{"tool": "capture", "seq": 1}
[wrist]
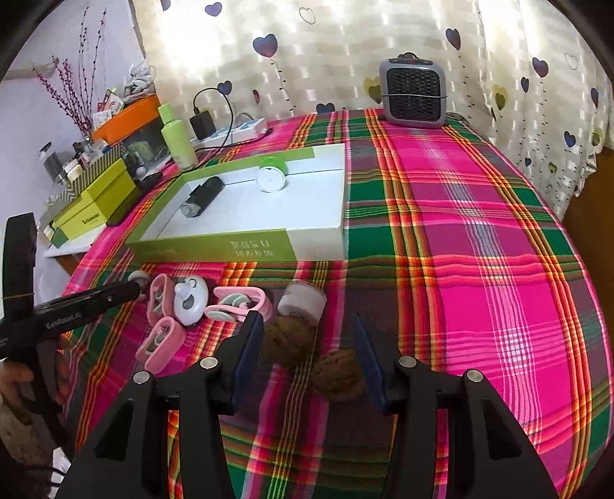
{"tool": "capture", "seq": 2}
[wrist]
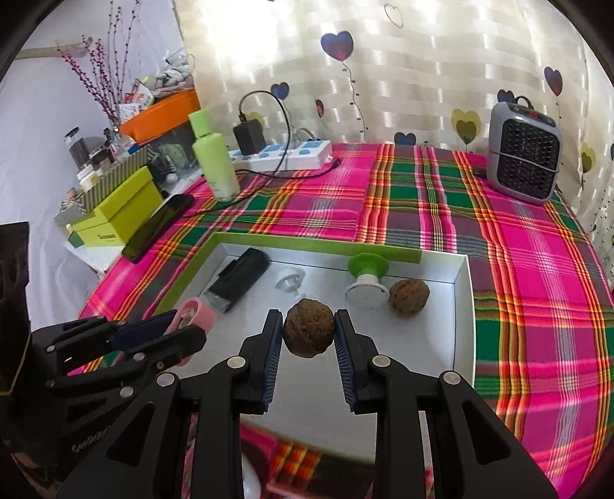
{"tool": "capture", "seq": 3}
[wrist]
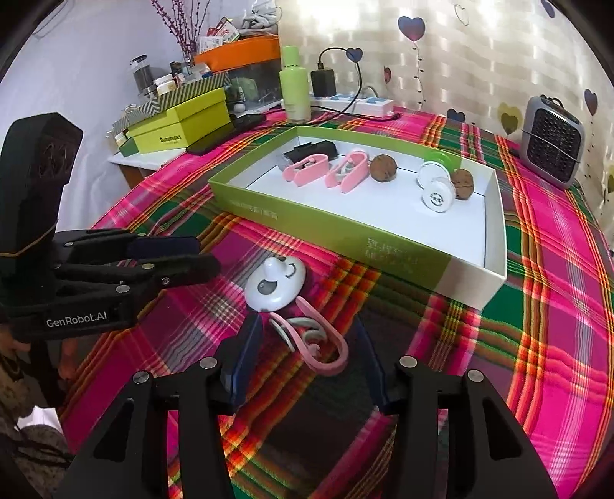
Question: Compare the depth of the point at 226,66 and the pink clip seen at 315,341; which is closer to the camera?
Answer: pink clip seen at 315,341

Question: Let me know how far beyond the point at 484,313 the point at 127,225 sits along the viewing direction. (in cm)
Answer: 13.4

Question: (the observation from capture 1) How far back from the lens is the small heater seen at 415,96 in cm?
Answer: 29.7

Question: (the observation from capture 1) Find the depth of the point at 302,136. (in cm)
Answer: 39.6

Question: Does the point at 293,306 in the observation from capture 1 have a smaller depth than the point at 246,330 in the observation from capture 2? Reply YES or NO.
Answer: YES.

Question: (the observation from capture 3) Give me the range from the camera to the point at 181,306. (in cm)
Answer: 15.4

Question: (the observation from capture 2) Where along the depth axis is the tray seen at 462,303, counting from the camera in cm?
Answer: 14.1

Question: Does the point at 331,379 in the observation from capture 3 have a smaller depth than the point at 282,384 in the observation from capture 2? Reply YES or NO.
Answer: YES.

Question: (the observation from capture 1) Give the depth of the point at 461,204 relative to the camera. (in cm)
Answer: 19.3

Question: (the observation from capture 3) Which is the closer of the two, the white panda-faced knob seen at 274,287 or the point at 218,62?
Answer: white panda-faced knob seen at 274,287

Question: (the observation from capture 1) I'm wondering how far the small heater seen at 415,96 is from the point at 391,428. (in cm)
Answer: 43.6

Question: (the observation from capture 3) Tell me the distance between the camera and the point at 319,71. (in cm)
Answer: 38.5

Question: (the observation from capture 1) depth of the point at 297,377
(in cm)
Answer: 12.7

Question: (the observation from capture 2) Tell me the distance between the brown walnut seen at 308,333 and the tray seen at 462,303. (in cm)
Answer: 11.8

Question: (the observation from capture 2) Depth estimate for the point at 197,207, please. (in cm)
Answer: 37.5

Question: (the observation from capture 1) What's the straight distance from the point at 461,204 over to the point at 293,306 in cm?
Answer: 19.0

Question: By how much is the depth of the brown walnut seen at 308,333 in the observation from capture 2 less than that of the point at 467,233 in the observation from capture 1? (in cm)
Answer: 6.3

